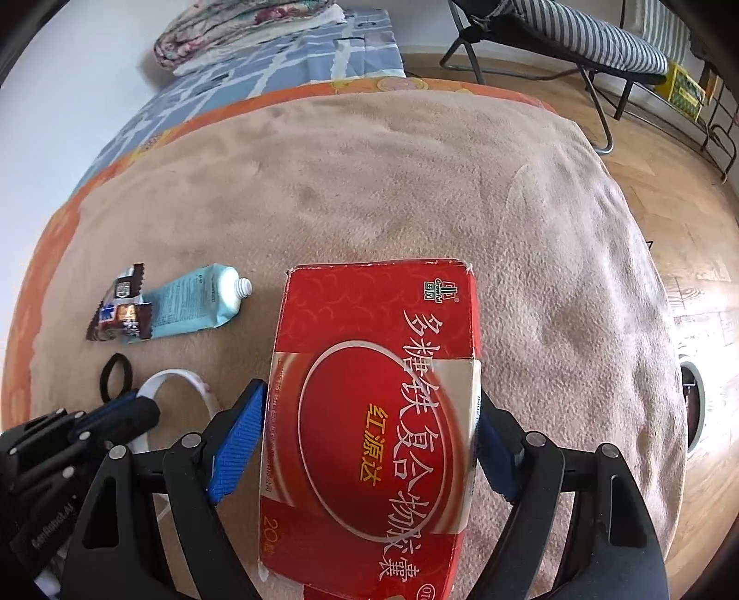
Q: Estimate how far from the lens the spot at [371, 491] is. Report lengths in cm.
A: 7.7 cm
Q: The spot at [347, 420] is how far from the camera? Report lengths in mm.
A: 88 mm
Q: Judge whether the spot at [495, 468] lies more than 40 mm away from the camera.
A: Yes
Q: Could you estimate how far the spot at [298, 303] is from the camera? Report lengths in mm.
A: 110 mm
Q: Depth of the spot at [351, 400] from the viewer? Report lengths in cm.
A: 9.0 cm
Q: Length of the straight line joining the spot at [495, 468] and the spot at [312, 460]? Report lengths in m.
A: 0.060 m
